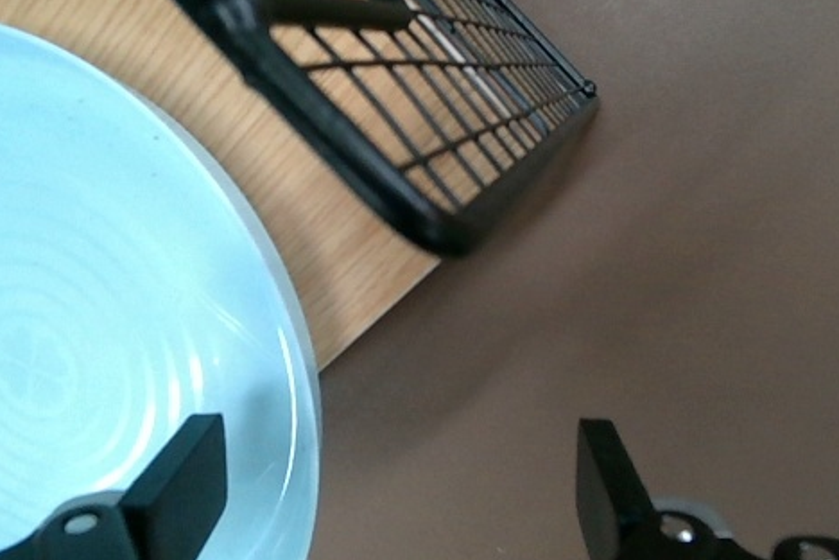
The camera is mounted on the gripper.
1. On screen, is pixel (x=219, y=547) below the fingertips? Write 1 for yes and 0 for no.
1.
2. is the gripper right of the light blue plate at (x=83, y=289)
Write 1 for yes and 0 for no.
1
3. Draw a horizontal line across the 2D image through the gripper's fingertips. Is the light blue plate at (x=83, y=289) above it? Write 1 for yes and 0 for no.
1.
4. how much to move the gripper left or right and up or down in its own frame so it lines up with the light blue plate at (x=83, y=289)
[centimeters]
The gripper should go 8.5 centimeters left and 3.2 centimeters up.
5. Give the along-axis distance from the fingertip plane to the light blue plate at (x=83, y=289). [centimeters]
Something like 1.9 centimeters.
